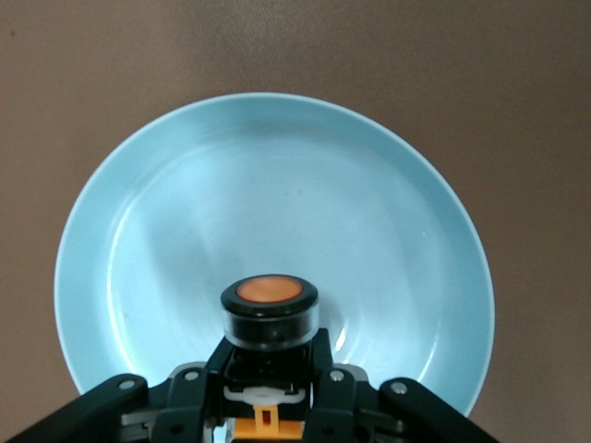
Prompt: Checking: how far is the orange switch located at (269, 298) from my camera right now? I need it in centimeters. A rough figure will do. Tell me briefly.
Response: Along the camera's viewing axis, the orange switch located at (269, 298) is 12 cm out.

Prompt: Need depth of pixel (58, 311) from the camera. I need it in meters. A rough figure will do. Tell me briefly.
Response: From where the picture was taken, pixel (58, 311) is about 0.16 m away.

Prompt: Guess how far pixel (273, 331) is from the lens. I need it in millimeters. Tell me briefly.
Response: Looking through the camera, pixel (273, 331) is about 113 mm away.

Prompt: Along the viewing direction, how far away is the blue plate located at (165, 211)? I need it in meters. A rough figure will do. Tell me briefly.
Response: The blue plate located at (165, 211) sits 0.16 m from the camera.

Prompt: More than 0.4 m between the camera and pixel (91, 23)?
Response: No

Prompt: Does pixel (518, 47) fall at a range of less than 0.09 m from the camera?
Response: No

